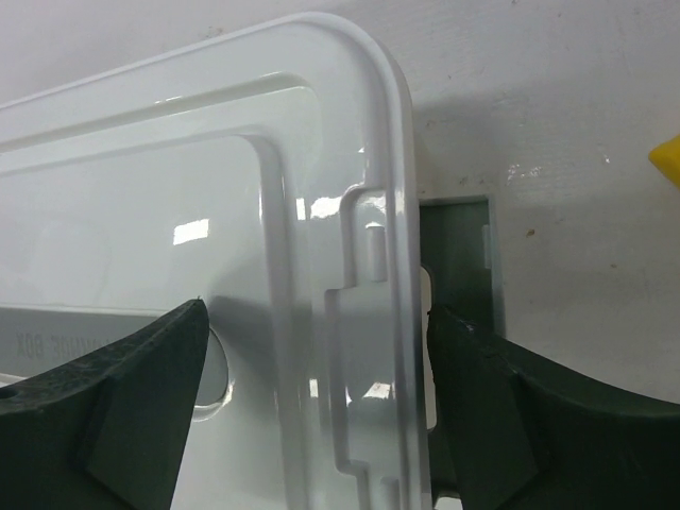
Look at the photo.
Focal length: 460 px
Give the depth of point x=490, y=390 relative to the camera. 10 cm.
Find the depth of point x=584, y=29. 23 cm.
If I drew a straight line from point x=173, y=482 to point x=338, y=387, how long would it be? 5 cm.
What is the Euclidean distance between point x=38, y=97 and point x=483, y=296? 24 cm.
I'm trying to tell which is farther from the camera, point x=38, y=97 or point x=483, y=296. Point x=483, y=296.
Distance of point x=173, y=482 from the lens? 12 cm.
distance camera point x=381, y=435 13 cm.
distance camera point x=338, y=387 13 cm.
